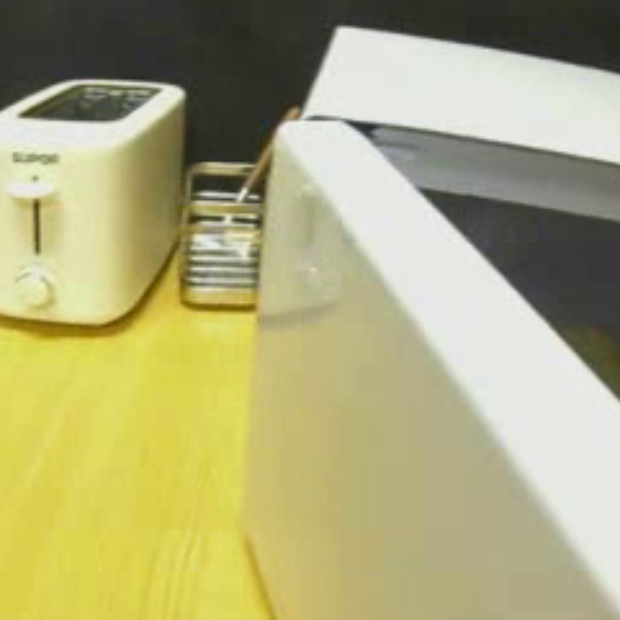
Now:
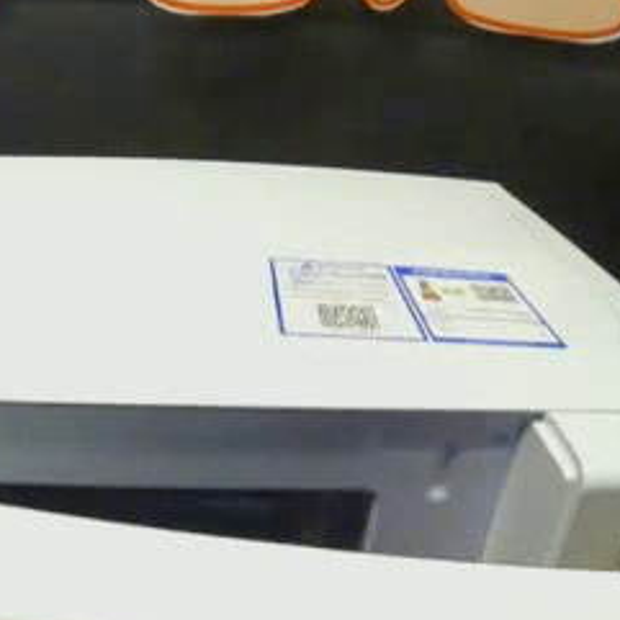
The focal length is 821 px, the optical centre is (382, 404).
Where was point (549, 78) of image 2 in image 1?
out of view
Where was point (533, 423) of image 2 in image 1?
out of view
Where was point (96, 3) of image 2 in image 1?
out of view
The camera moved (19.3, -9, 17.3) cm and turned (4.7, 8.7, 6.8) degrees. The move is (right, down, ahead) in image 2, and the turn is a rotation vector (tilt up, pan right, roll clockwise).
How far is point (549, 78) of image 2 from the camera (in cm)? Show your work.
In image 1: out of view, so can't triangulate
Estimated depth: about 54.9 cm
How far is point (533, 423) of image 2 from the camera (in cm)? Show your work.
In image 1: out of view, so can't triangulate
Estimated depth: about 20.0 cm
